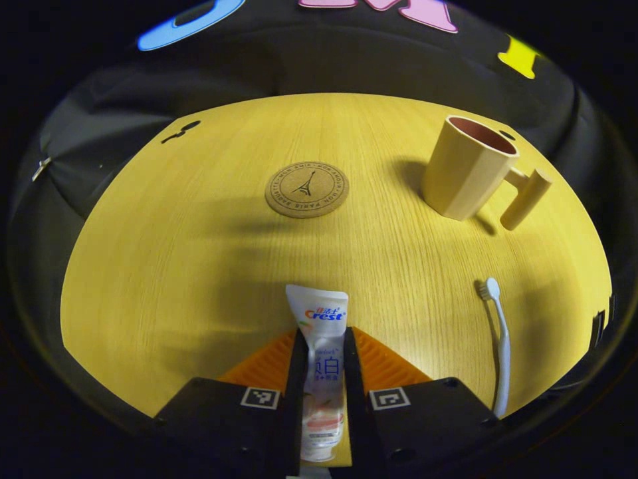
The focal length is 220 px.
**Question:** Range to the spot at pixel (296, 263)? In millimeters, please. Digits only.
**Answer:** 171

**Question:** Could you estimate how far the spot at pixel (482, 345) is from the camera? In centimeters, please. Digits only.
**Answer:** 11.8

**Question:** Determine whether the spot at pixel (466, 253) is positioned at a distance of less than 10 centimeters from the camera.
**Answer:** Nope.

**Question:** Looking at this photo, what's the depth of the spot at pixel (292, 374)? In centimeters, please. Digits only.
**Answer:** 8.2

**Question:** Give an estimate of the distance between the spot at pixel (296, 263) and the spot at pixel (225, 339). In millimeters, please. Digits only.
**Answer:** 91

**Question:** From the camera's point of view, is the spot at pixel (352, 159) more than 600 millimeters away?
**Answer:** Nope.

